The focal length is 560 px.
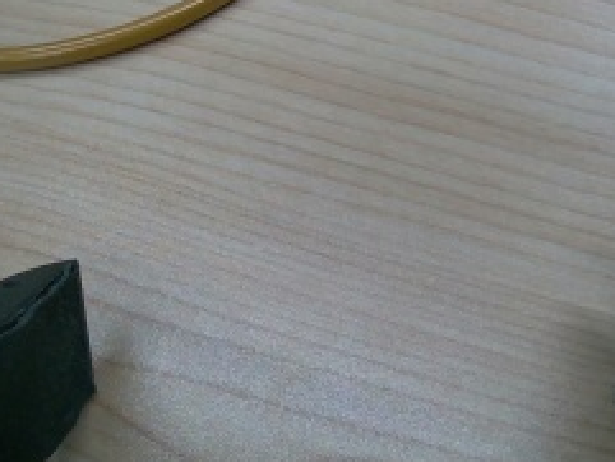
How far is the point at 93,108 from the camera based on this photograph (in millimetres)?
156

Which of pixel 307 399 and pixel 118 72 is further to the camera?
pixel 118 72

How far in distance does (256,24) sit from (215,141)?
0.042 m

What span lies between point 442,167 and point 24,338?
103mm

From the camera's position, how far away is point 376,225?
13.4 cm

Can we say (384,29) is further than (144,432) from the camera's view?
Yes

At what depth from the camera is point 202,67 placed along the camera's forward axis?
0.160 m

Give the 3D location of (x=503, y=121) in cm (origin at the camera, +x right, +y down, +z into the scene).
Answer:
(5.1, -2.9, 14.6)

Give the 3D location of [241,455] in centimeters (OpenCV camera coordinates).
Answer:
(-1.3, 4.5, 11.0)

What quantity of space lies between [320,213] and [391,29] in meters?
0.063

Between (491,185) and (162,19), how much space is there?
0.342 ft

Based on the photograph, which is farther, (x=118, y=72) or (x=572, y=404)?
(x=118, y=72)

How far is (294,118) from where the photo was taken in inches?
5.93

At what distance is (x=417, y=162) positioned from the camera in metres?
0.142

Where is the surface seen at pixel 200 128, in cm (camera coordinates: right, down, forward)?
(-2.9, -2.8, 15.1)

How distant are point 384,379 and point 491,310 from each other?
0.095 feet

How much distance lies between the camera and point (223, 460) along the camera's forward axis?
0.360 feet

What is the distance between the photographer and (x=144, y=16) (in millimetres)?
171

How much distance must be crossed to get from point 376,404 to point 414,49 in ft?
0.324

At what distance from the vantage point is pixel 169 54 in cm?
16.3

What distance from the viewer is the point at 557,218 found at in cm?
13.3
